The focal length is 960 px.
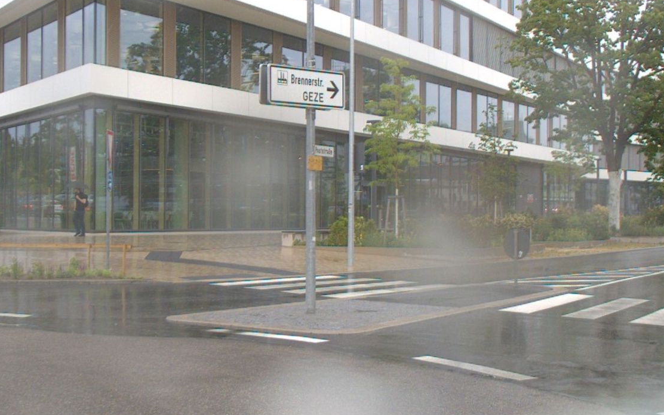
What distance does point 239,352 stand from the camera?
10312 millimetres

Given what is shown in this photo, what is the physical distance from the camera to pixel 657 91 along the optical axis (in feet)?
171

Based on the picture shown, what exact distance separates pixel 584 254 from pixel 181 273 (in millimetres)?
17822

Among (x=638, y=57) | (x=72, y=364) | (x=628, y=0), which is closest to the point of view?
(x=72, y=364)

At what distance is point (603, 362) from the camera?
1029 centimetres

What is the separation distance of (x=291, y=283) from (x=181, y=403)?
40.4 ft

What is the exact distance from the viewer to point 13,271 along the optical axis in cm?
1872

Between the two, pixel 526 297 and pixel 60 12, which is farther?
pixel 60 12

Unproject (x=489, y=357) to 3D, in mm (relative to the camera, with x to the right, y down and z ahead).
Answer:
(1660, 1517, 10371)

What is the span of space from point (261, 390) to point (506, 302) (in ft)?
30.7

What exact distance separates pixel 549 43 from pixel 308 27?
1180cm

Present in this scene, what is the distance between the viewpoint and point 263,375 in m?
8.72

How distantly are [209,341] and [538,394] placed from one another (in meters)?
4.15

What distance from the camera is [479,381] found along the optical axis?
862 centimetres

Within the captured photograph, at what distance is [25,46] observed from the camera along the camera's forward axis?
4338 centimetres

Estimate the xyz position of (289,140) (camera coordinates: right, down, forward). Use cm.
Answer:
(-216, -322, 4884)

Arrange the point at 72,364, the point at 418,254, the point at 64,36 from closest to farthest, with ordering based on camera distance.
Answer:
1. the point at 72,364
2. the point at 418,254
3. the point at 64,36

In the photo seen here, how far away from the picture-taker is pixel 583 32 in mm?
47606

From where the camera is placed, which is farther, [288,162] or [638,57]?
[288,162]

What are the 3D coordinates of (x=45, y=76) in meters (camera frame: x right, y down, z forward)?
(-12.55, -5.48, 41.35)

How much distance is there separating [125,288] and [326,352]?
960 cm

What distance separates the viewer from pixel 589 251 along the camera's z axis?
3596 cm

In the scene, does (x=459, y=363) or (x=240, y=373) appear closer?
(x=240, y=373)
